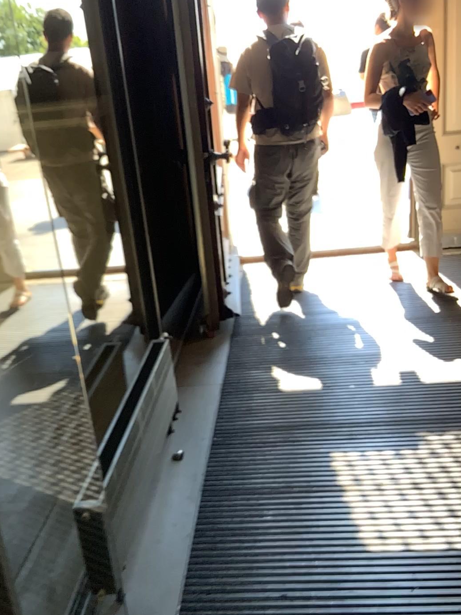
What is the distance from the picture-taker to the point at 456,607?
190cm

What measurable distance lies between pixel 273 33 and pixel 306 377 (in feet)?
6.39

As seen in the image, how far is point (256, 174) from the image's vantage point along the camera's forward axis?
415cm

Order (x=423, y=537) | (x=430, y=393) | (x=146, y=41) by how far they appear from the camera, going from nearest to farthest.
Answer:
(x=423, y=537) < (x=430, y=393) < (x=146, y=41)

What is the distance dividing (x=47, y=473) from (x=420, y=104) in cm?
291

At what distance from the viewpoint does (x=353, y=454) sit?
2.68m

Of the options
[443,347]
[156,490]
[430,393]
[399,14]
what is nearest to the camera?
[156,490]

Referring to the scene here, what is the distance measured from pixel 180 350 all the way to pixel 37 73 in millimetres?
1582

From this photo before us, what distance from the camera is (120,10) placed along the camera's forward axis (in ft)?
13.6

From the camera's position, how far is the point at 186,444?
112 inches

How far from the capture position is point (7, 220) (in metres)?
3.91

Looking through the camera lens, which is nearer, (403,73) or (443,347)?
(443,347)

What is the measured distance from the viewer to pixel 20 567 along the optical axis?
2074 millimetres

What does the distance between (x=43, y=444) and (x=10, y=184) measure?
1540mm

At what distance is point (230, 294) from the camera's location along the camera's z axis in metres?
4.06

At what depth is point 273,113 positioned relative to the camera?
404 cm

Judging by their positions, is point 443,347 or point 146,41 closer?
point 443,347

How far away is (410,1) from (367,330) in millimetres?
1754

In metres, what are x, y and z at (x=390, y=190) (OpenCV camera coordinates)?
(0.95, -0.69, 4.30)

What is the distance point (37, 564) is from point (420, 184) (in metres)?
3.05

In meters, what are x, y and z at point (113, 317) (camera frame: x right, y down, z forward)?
(-0.67, 0.06, 4.09)

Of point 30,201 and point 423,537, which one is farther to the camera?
point 30,201

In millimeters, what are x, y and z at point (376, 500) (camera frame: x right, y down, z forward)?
(492, 650, 2388)
